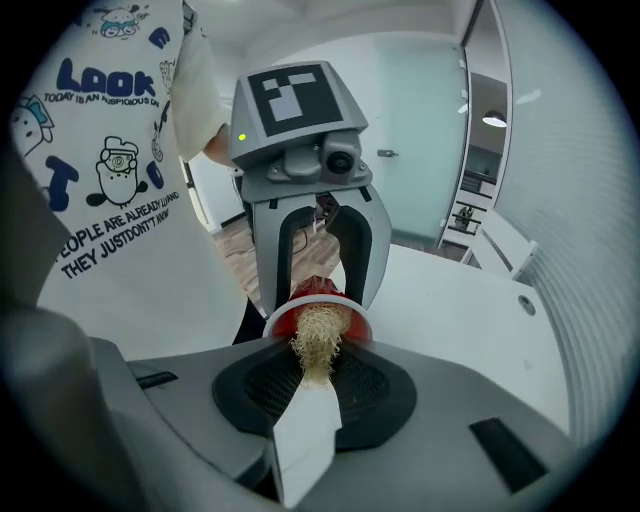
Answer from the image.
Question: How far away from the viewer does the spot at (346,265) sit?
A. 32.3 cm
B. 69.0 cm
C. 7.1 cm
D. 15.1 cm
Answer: D

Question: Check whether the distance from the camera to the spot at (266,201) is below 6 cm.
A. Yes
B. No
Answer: B

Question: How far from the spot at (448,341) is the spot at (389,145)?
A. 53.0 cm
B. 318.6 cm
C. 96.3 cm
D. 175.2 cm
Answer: D

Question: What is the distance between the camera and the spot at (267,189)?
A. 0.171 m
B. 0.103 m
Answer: B

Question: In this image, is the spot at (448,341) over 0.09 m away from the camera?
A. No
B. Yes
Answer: B

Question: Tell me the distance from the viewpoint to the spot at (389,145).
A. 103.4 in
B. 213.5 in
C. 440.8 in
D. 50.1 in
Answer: D

